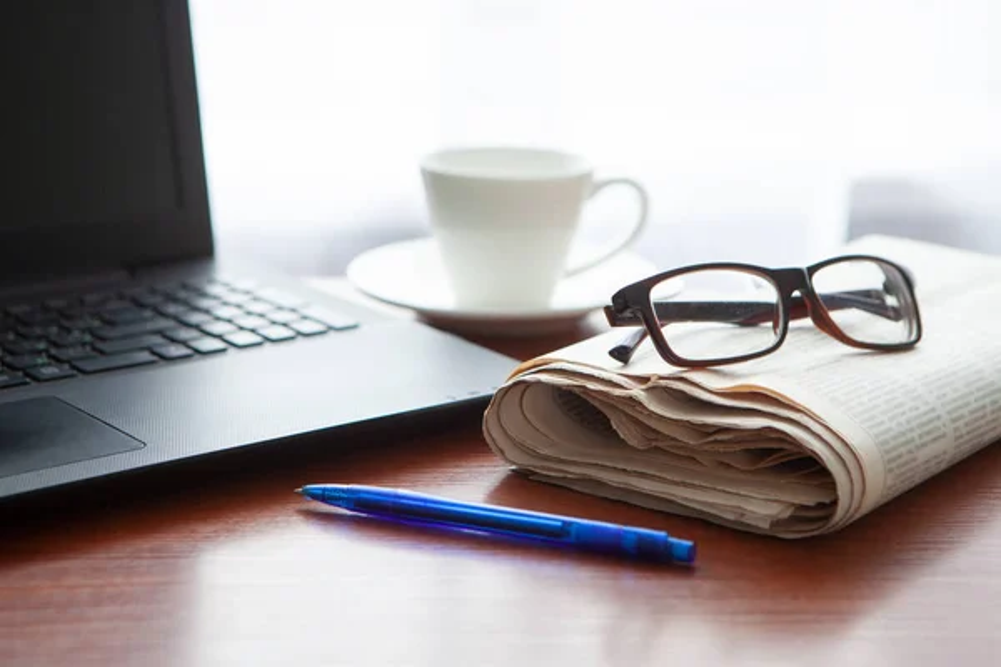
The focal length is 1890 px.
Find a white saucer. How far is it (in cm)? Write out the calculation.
Pixel: (441, 309)
Edges: (347, 275), (654, 272)
Apparent span = √((654 − 347)² + (275 − 272)²) = 307 px
True span ≈ 15.0 cm
Depth = focal length × true span ÷ apparent span = 1890 × 15.0 ÷ 307 = 92.3 cm
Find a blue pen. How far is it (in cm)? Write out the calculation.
Pixel: (506, 521)
Edges: (296, 491), (693, 551)
Apparent span = √((693 − 296)² + (551 − 491)²) = 402 px
True span ≈ 13.9 cm
Depth = focal length × true span ÷ apparent span = 1890 × 13.9 ÷ 402 = 65.4 cm
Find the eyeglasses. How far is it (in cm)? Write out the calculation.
Pixel: (764, 309)
Edges: (608, 319), (915, 299)
Apparent span = √((915 − 608)² + (319 − 299)²) = 308 px
True span ≈ 12.0 cm
Depth = focal length × true span ÷ apparent span = 1890 × 12.0 ÷ 308 = 73.6 cm
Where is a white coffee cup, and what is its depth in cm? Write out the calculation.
Pixel: (514, 222)
Edges: (431, 224), (646, 217)
Apparent span = √((646 − 431)² + (224 − 217)²) = 215 px
True span ≈ 10.1 cm
Depth = focal length × true span ÷ apparent span = 1890 × 10.1 ÷ 215 = 88.8 cm
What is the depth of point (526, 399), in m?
0.706
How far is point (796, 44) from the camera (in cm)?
120.2
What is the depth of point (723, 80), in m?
1.202
